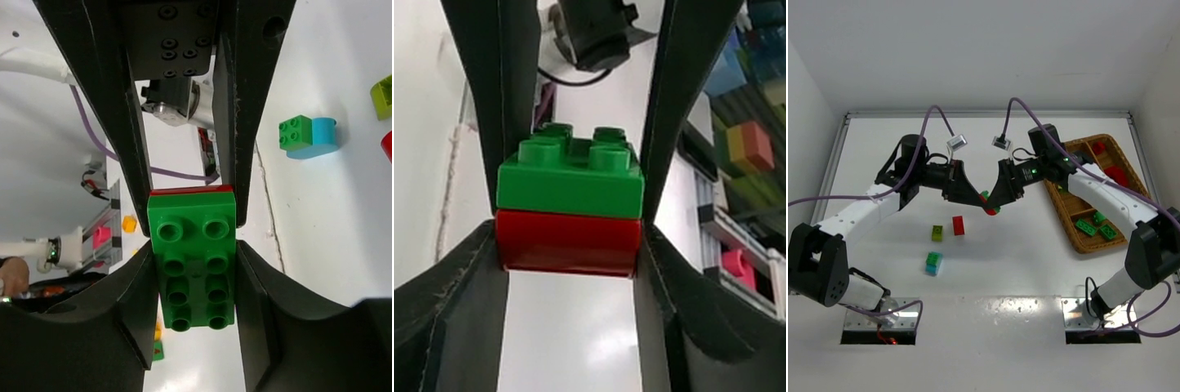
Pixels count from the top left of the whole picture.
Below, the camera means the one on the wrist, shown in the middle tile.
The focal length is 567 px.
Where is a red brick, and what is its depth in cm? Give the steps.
Position in the image: (567, 250)
Edge pixels: (497, 238), (637, 249)
Apparent span = √((637 - 497)² + (249 - 238)²) = 140 px
True span ≈ 3.2 cm
Depth = focal length × true span / apparent span = 567 × 3.2 / 140 = 13.0 cm
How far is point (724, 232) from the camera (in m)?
0.94
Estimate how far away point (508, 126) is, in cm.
14.2
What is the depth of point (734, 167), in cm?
296.4
